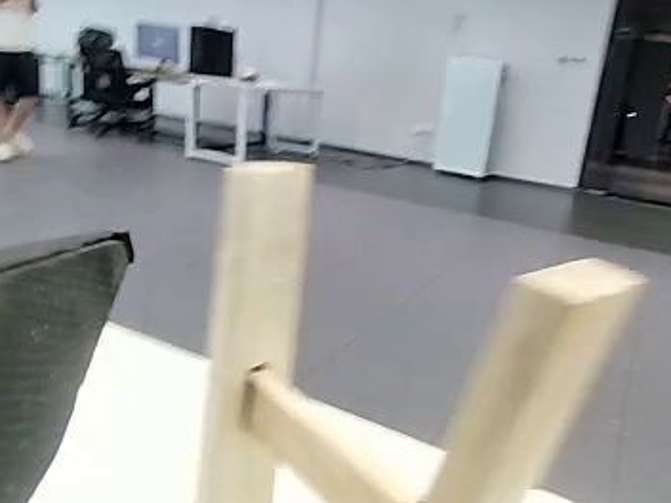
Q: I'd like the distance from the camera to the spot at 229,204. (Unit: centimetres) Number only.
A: 24.7
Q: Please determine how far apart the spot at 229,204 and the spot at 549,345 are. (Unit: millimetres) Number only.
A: 145
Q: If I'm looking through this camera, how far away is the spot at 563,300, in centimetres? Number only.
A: 15.0
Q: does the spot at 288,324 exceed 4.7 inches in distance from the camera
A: Yep
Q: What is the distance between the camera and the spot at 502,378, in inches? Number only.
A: 6.7
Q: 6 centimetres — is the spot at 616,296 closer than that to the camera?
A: Nope
